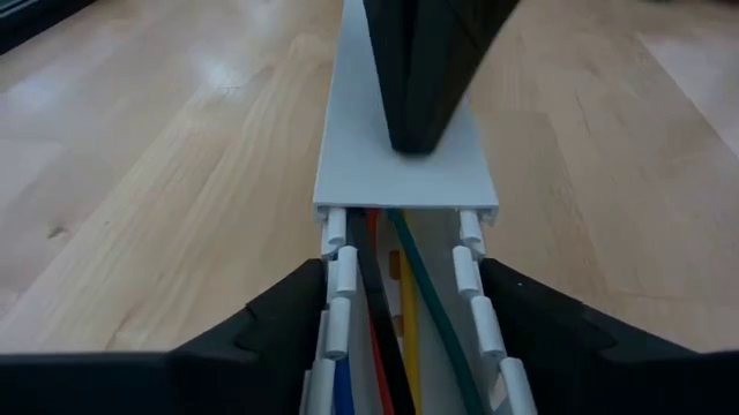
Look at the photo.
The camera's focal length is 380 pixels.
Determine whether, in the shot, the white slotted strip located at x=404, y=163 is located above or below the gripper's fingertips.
above
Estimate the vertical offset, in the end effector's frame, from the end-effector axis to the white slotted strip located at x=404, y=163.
up by 3.0 cm
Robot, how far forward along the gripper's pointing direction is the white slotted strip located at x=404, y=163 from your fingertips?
1.4 cm
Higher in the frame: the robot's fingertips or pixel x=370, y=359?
the robot's fingertips
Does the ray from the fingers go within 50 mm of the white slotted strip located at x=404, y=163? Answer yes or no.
yes
